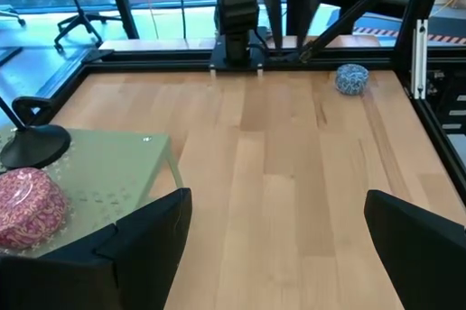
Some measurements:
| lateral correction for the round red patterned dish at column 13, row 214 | left |
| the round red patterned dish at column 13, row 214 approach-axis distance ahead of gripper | 92 mm |
